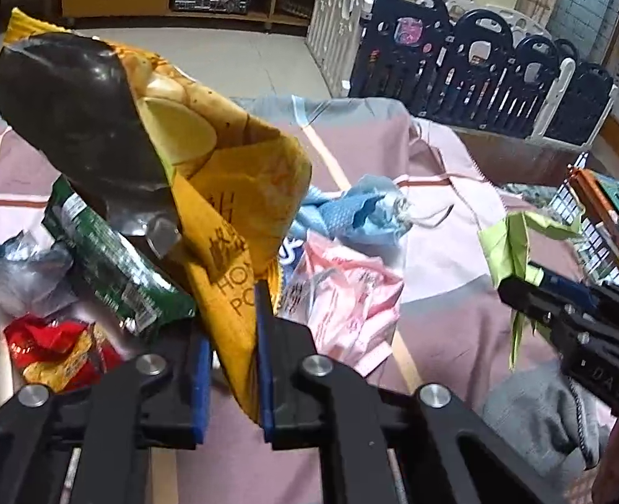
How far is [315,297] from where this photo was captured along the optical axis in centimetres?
25.8

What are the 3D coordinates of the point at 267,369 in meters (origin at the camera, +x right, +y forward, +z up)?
(-0.008, 0.079, -0.025)

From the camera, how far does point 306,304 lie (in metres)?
0.26

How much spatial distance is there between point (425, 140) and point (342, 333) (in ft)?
1.22

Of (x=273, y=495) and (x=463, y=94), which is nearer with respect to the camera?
(x=273, y=495)

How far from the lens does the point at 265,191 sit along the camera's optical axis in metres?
0.10

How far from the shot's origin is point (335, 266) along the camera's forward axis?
0.28 metres

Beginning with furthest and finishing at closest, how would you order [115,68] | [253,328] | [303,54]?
[303,54]
[253,328]
[115,68]

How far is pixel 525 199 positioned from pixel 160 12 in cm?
196.4

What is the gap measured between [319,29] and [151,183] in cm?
197.0

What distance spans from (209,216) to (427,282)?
299 millimetres

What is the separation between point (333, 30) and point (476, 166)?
51.93 inches

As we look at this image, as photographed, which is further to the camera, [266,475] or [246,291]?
[266,475]

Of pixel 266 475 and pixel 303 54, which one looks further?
pixel 303 54

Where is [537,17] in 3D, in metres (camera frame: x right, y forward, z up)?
(1.790, 2.027, 1.567)

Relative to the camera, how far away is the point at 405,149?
45.8cm

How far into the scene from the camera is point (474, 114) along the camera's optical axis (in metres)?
1.61

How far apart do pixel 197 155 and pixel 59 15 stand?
226.3 cm

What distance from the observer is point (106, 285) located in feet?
0.74

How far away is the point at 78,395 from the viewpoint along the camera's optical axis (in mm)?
64

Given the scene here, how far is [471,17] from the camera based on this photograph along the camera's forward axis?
4.003 ft

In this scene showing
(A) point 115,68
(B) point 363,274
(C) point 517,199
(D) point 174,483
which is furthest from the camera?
(C) point 517,199

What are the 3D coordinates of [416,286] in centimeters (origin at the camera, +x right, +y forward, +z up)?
(10.0, 34.6, -3.3)
